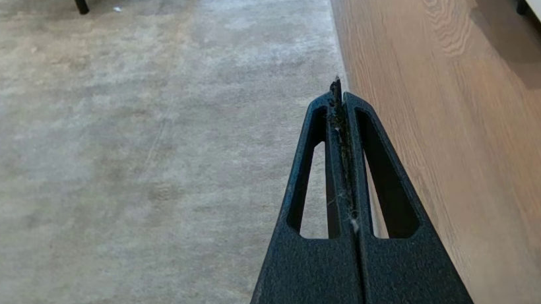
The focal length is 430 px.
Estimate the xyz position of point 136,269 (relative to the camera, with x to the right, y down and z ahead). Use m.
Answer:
(-0.250, 0.220, 0.828)

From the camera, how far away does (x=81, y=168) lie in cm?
97.6

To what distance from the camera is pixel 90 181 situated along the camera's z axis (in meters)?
0.955

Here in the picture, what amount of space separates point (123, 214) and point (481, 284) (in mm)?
704

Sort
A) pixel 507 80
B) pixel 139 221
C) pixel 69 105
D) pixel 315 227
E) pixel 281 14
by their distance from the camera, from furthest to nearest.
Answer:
pixel 281 14, pixel 69 105, pixel 507 80, pixel 139 221, pixel 315 227

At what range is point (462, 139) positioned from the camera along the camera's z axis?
91.8 centimetres

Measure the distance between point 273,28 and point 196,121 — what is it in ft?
1.233

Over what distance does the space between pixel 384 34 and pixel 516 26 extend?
37.3 centimetres

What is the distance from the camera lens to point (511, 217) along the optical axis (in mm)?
804

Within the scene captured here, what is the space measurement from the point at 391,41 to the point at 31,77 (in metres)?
0.975

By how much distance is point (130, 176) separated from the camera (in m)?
0.951

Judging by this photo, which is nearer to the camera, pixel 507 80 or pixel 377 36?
pixel 507 80

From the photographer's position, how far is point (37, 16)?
133.0 cm

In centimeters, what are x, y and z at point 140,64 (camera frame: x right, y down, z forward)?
(-34.9, -23.8, 115.6)

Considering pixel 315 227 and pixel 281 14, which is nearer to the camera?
pixel 315 227

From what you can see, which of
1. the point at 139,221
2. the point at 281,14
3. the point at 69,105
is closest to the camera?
the point at 139,221

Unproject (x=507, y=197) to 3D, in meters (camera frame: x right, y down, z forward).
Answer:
(0.480, 0.093, 0.828)

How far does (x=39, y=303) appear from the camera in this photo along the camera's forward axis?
0.817 metres

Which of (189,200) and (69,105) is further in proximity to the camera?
(69,105)

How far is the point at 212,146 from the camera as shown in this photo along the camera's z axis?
97.5 cm

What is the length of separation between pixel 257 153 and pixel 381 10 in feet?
1.983

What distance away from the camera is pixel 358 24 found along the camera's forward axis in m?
1.173

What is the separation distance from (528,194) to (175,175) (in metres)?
0.740
